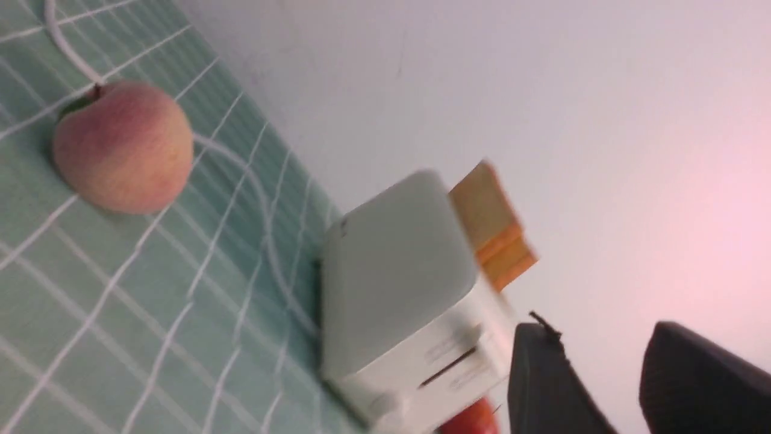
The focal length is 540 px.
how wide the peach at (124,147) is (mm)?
About 76 millimetres.

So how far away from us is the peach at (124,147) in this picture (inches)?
About 11.8 inches.

